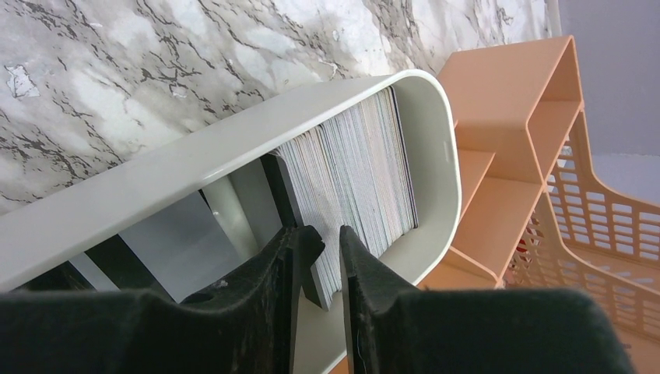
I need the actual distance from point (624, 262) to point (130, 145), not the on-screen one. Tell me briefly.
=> Straight line: 49.4 centimeters.
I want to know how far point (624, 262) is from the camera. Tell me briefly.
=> The depth is 38.1 centimeters.
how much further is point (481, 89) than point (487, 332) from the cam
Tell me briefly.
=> Point (481, 89) is farther by 21.1 centimeters.
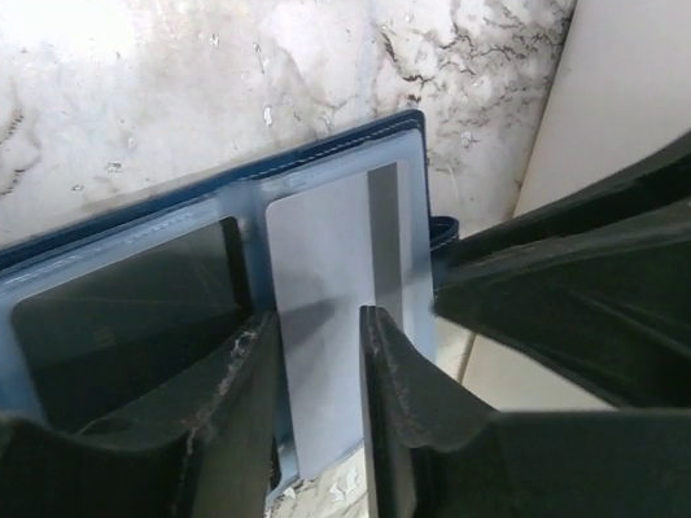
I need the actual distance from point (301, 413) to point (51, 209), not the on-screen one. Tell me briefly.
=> Straight line: 9.2 centimeters.
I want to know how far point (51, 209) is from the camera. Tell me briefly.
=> The depth is 11.1 centimeters.
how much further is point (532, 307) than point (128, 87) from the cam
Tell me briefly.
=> Point (532, 307) is farther by 3.7 centimeters.
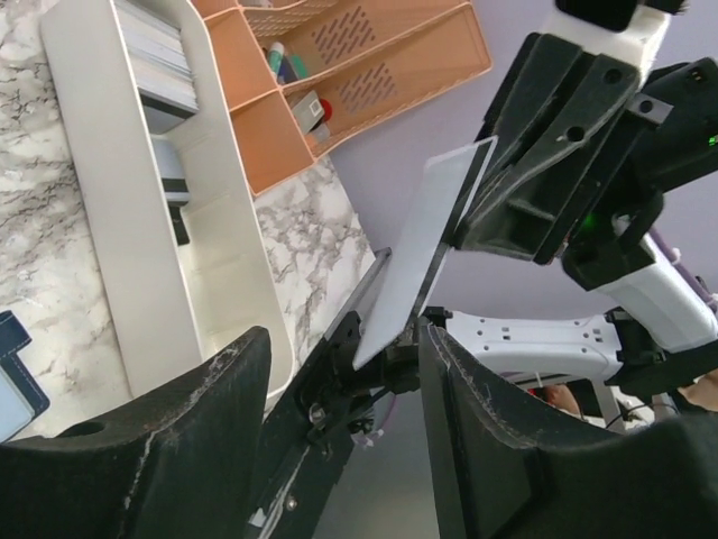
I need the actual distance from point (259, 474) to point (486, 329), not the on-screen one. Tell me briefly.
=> Straight line: 27.5 centimeters.
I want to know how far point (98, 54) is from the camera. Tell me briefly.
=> The depth is 33.8 centimeters.
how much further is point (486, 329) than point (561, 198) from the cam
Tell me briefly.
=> Point (486, 329) is farther by 29.2 centimeters.
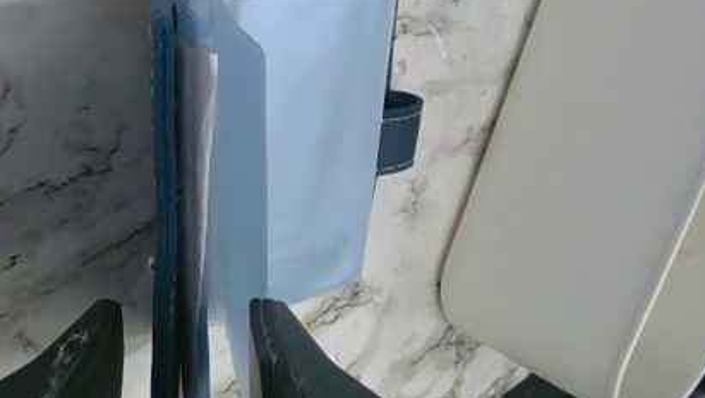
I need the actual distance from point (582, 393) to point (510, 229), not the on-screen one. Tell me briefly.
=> Straight line: 6.4 centimeters.
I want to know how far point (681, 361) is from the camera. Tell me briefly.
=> The depth is 33.5 centimeters.
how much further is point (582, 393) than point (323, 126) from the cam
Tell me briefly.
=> Point (582, 393) is farther by 7.3 centimeters.
